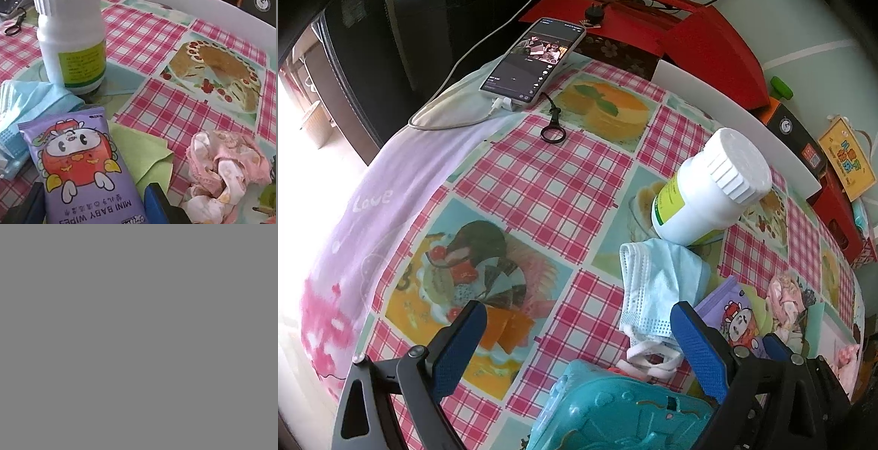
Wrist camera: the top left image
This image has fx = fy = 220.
How far is the white bottle at (x=72, y=32) from me, looking through this camera? Report lengths in millimetres. 151
What's the depth to the blue face mask at (x=26, y=107)? Report lengths in millimetres. 155
What's the camera depth reading for pixel (x=98, y=0)? Report lengths in millimetres. 151
Out of the pink patterned cloth at (x=225, y=164) and the white board at (x=225, y=22), which one is the farther away? white board
